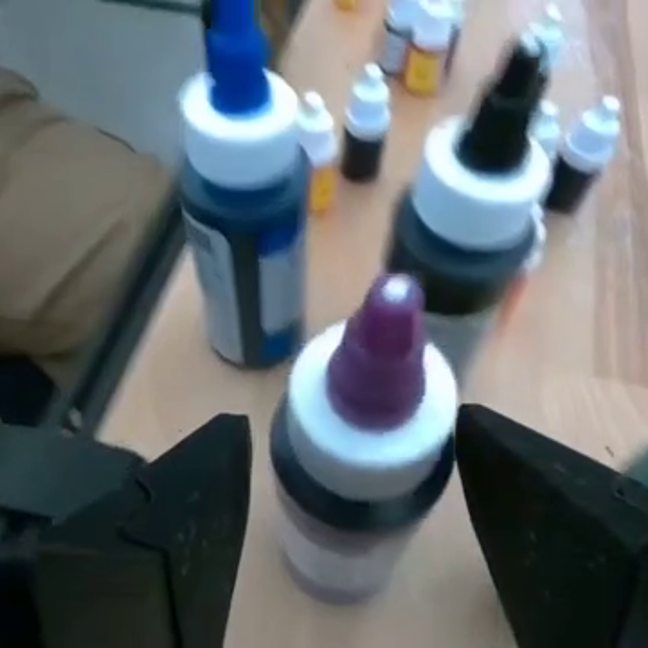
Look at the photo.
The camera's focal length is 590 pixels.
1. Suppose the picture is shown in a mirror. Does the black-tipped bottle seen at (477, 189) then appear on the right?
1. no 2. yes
1. no
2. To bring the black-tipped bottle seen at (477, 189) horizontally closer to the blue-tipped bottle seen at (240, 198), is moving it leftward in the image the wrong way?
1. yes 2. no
2. no
